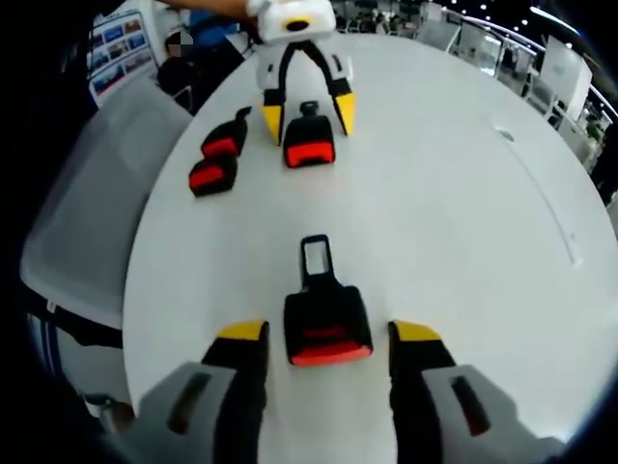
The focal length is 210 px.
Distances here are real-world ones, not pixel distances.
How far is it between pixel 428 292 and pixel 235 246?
15.7cm

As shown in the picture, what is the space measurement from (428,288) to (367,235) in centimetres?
6.2

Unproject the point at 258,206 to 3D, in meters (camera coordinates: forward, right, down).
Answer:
(0.182, -0.057, -0.027)

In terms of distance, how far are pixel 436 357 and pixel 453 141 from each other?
0.847 ft

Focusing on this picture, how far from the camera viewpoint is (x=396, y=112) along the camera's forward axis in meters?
0.244

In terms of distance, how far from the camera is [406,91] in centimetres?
28.8

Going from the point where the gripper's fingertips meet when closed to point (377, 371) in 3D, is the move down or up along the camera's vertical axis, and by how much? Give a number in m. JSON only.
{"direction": "down", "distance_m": 0.027}

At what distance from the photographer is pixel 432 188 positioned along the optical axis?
17.1 centimetres

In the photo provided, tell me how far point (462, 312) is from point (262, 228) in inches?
6.88

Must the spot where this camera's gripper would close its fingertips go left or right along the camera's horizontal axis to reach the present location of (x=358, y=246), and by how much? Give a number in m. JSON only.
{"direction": "right", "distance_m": 0.026}

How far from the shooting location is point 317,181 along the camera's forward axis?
0.188 metres

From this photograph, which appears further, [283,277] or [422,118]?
[422,118]

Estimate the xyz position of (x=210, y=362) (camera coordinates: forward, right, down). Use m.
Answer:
(0.062, -0.045, 0.052)

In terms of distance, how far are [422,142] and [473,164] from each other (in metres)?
0.071

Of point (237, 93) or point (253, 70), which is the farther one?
point (253, 70)

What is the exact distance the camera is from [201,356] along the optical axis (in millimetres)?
120

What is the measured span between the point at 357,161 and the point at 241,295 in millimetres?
164

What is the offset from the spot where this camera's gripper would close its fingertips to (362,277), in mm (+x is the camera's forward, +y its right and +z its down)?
(14, 26, -32)

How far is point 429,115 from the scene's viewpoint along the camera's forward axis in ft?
0.786

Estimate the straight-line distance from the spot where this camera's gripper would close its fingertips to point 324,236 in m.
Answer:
0.063

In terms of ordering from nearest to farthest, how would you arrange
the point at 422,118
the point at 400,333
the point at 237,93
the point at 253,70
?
the point at 400,333, the point at 422,118, the point at 237,93, the point at 253,70

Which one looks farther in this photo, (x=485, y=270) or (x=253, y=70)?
(x=253, y=70)

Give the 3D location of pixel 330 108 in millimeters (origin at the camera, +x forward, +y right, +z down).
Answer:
(260, 16, -187)

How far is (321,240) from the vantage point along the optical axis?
0.469 feet

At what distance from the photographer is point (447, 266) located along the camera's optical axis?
135 mm

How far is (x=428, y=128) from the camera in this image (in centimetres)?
22.1

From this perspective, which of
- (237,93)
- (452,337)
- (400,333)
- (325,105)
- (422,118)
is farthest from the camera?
(237,93)
